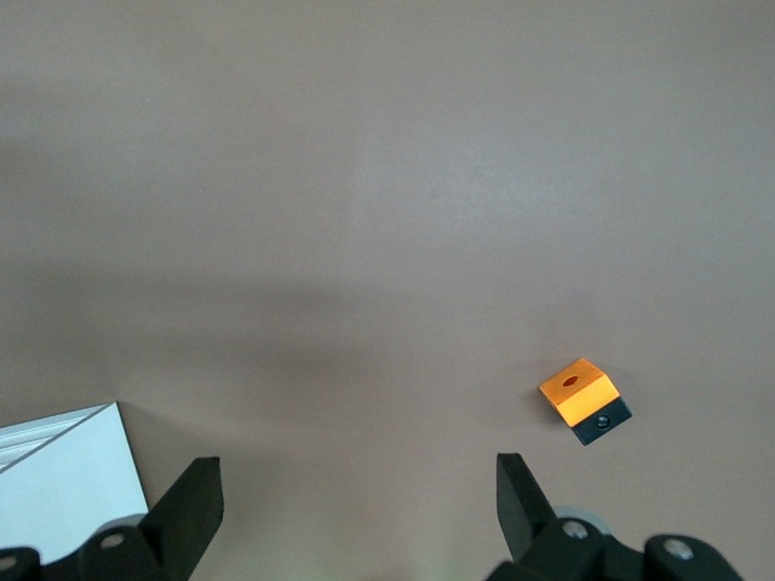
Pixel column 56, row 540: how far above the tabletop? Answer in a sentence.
Its height is 6.6 inches.
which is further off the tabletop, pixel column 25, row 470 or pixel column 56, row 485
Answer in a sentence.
Pixel column 25, row 470 is higher.
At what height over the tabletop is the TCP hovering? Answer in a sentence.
The drop is 18.4 inches.
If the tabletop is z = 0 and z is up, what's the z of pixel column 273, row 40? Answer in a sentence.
It's 0.0 inches up.
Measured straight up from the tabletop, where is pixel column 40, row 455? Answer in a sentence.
Its height is 6.0 inches.
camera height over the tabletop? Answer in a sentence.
The camera is at 24.4 inches.
